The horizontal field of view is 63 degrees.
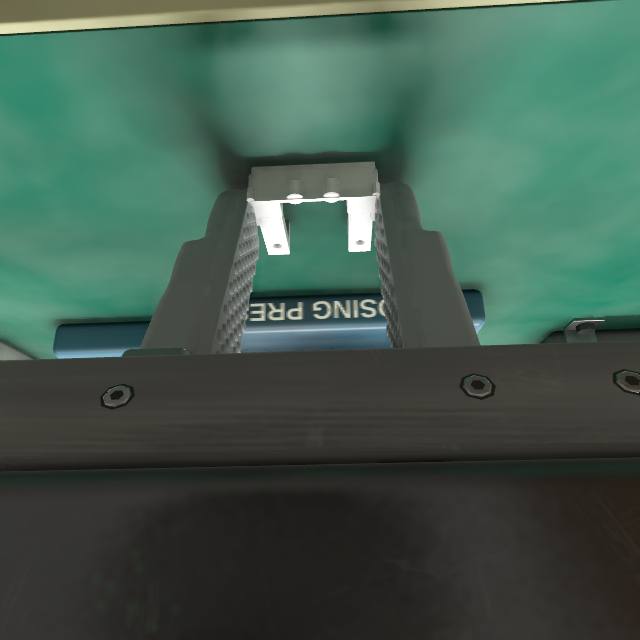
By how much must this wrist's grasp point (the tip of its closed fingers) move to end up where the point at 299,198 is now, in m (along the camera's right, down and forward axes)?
(-0.004, -0.002, -0.013)

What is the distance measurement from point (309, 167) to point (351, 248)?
34mm

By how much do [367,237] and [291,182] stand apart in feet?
0.11

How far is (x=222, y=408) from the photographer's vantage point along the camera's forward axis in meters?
0.07

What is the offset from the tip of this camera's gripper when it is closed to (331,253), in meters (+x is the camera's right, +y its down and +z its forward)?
(0.006, 0.006, 0.042)

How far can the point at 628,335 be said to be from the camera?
0.930 ft

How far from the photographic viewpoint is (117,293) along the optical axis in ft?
0.77

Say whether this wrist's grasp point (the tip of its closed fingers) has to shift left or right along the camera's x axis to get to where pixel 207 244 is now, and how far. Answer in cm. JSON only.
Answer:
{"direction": "left", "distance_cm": 2.7}

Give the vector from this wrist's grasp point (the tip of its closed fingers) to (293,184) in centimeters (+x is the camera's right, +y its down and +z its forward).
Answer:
(-0.6, -0.6, -1.3)

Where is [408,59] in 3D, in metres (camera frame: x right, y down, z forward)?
(0.020, -0.059, 0.118)

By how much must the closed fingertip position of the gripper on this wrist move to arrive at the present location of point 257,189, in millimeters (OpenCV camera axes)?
(-17, -5, -11)

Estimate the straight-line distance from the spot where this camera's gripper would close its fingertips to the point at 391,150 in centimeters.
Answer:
3.0

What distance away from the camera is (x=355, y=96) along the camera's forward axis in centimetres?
12.8

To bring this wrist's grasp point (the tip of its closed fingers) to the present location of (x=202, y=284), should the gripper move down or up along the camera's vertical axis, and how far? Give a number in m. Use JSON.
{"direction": "down", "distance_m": 0.024}

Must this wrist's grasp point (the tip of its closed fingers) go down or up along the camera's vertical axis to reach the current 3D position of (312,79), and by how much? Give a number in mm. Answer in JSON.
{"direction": "up", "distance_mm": 25}

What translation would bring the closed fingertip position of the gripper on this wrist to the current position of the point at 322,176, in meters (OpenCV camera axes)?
(0.002, -0.009, -0.011)

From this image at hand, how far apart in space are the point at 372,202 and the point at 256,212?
34 millimetres

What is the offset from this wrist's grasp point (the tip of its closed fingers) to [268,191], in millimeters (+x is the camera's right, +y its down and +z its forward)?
(-13, -5, -11)

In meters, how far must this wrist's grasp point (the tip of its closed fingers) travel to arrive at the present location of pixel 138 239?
0.07

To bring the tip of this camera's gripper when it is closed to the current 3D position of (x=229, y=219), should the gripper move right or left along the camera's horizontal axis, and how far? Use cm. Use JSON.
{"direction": "left", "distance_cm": 2.3}
